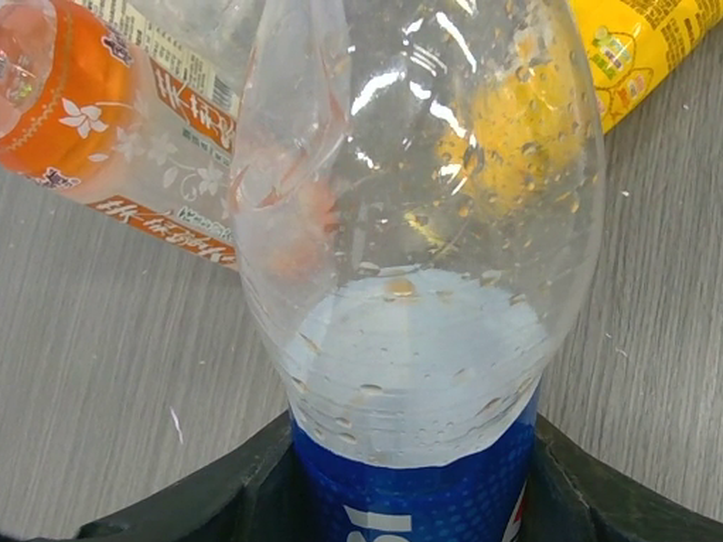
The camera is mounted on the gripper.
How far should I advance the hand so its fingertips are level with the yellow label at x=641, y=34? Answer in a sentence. The remaining forward travel before the fingers are even with the yellow label at x=641, y=34 is 17.4 cm.
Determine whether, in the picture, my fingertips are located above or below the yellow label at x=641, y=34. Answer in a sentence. The fingertips appear below the yellow label at x=641, y=34 in the picture.
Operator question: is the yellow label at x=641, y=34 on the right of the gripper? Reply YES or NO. YES
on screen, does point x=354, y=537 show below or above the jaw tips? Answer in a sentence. Point x=354, y=537 appears below the jaw tips in the image.
